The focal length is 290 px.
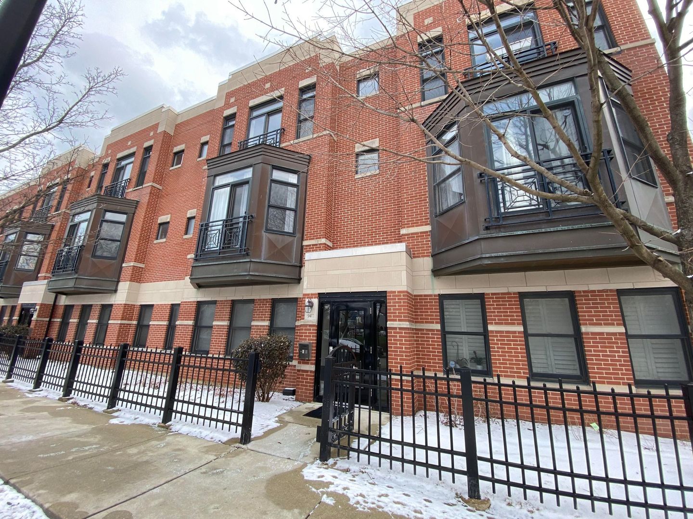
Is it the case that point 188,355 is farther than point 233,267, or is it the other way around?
point 233,267

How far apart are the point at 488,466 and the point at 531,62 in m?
7.98

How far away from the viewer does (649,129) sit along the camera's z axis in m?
3.58

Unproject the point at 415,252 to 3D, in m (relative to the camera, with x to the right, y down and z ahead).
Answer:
(1.86, -0.19, 7.76)

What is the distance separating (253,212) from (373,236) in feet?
12.7

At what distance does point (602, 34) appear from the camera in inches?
297

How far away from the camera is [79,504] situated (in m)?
2.94

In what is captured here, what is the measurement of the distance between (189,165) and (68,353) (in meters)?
8.99

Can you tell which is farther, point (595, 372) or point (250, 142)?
point (250, 142)

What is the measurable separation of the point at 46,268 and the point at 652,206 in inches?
1019

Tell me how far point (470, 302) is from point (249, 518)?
5970 mm

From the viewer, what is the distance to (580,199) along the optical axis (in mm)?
3438

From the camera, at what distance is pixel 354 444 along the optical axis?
4.59 metres

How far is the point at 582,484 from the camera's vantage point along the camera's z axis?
364 centimetres

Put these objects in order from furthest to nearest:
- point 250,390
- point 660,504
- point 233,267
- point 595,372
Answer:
point 233,267
point 595,372
point 250,390
point 660,504

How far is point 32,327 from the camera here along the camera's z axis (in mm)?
14539

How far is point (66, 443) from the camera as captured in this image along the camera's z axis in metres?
4.46

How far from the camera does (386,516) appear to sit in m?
2.86

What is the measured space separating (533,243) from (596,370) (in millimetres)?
2777

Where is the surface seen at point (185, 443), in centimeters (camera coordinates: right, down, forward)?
(-257, 294, 460)

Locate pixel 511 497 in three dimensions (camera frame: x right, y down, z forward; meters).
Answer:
(1.90, 2.74, 3.31)

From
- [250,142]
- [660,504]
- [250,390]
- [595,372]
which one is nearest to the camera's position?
[660,504]

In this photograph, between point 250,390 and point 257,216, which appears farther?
point 257,216
